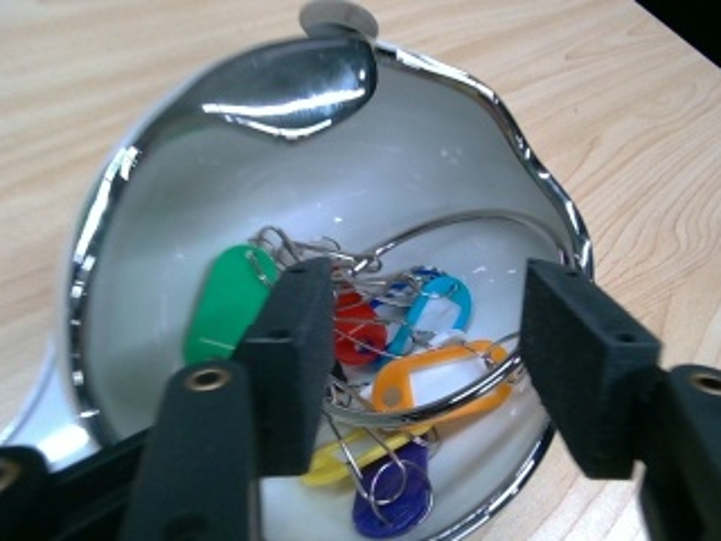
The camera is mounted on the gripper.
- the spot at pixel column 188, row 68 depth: 26.3 cm
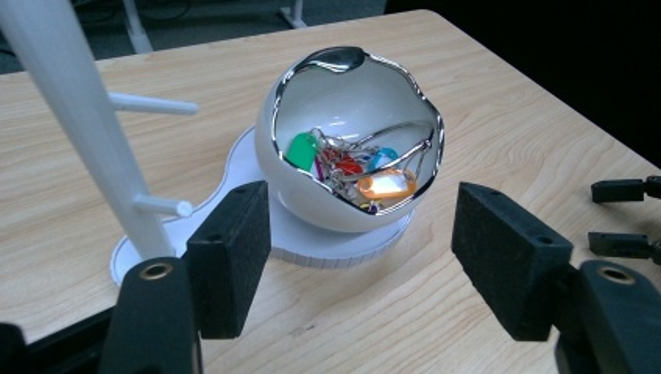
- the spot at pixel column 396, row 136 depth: 29.1 cm
